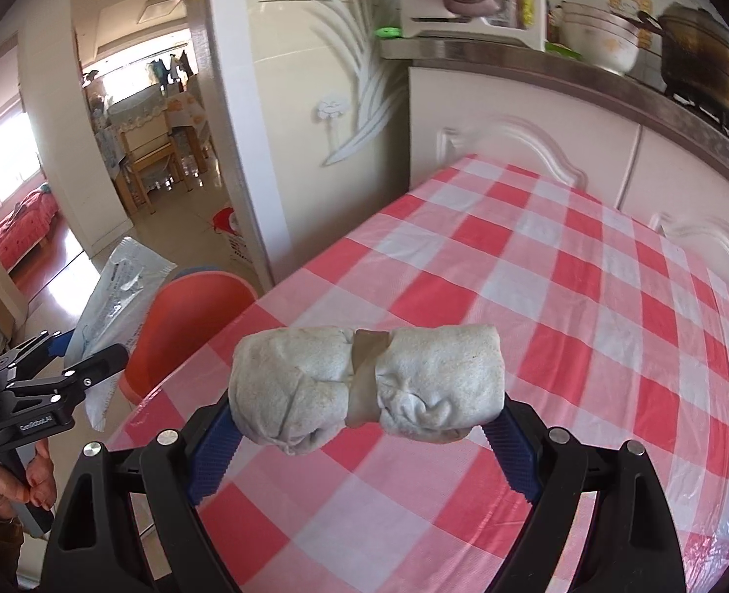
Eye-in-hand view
Prompt: What's the range from the camera to the spot at (491, 387), in mm? Roughly is fine. Reply in plain English.
Response: The camera is separated from the spot at (491, 387) by 86 millimeters.

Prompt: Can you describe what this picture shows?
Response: A gripper holds a rolled-up, off-white cloth bundle over a checked tablecloth in a kitchen, while a second gripper at the left holds a silvery plastic bag or packet.

Prompt: I need to know: is the spot at (392, 75) nearer the camera than the point at (118, 307) is? Return a boolean.
Response: False

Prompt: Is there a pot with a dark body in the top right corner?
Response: Yes, there is.

Prompt: What's the camera's distance to the spot at (520, 276), in mm? Roughly is fine. Reply in plain English.
Response: The spot at (520, 276) lies at roughly 253 millimeters from the camera.

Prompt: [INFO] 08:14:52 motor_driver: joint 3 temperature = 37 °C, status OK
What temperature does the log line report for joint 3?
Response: The log line reports 37 °C for joint 3.

Prompt: Next: the basin at (191, 316) or the red-and-white checked tablecloth at (540, 292), which is closer to the camera? Reply in plain English.
Response: In the depth comparison of the basin at (191, 316) and the red-and-white checked tablecloth at (540, 292), the closer one is the red-and-white checked tablecloth.

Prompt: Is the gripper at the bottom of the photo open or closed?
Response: It is partly open, with its jaws closed onto the ends of the bundle between them.

